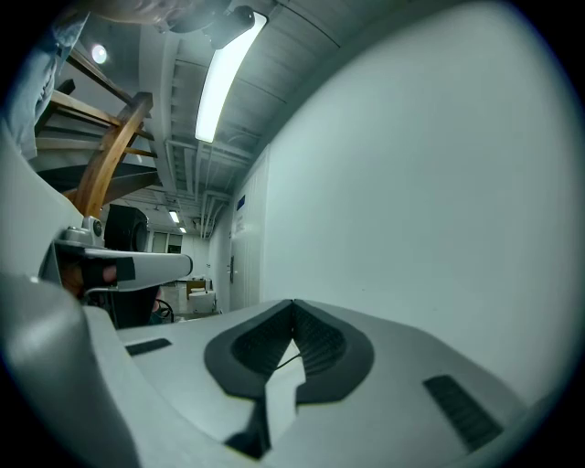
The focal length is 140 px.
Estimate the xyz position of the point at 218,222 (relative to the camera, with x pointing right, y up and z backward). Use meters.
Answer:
(-1.452, 0.222, -2.492)

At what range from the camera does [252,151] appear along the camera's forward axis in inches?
53.53

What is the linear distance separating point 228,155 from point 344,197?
1374mm

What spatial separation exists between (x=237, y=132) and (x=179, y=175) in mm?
1249

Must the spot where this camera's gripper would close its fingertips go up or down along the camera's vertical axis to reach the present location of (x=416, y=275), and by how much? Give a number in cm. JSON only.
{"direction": "down", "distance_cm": 4.2}

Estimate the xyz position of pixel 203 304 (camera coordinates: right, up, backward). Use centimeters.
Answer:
(-173.0, -135.2, -221.3)

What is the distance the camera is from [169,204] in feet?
7.325

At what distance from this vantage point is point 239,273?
118.0 centimetres

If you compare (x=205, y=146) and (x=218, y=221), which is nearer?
(x=205, y=146)

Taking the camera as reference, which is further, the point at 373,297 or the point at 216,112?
the point at 216,112

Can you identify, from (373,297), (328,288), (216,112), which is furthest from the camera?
(216,112)

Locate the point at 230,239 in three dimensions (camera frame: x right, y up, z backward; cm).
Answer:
(-73.9, -6.9, -154.1)

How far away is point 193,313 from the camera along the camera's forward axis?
2.113m

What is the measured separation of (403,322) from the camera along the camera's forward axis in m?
0.253

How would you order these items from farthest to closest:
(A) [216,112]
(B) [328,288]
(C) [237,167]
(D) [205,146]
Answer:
(C) [237,167]
(D) [205,146]
(A) [216,112]
(B) [328,288]

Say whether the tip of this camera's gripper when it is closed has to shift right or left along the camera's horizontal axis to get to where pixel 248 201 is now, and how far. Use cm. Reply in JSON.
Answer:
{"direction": "left", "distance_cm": 40.3}

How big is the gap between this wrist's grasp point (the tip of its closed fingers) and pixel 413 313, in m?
0.342

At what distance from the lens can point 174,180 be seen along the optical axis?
4.960 ft

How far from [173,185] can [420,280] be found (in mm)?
2567

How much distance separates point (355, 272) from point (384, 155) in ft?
1.166

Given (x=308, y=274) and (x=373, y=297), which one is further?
(x=308, y=274)

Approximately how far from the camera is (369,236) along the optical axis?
0.359 metres

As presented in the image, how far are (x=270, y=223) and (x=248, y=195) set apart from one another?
0.566m

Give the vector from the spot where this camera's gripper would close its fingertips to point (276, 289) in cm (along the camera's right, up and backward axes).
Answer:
(-8.7, -24.3, -60.5)

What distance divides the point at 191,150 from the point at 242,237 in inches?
41.49

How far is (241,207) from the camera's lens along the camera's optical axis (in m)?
1.329

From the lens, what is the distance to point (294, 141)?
0.717 metres
